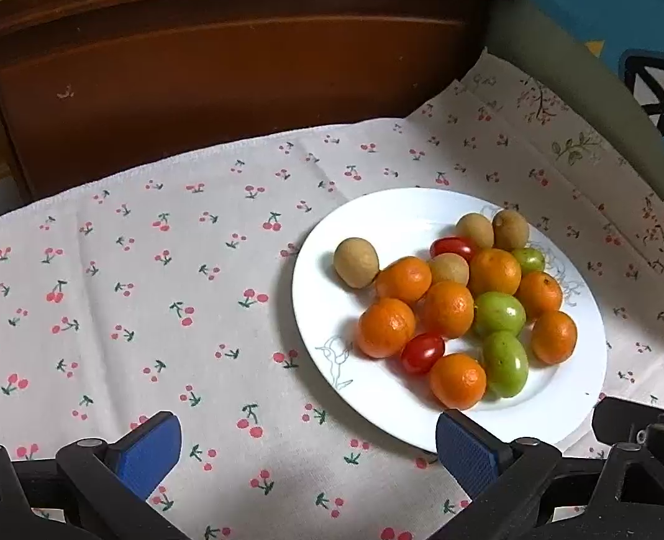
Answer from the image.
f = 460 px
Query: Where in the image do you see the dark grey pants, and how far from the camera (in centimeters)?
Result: not in this picture
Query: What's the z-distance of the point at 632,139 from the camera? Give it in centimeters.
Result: 28.7 cm
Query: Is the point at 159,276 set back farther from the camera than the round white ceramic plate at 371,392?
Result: yes
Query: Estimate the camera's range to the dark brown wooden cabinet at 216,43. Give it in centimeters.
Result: 33.7 cm
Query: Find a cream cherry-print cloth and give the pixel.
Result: 91,311
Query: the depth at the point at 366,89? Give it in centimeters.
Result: 41.8 cm
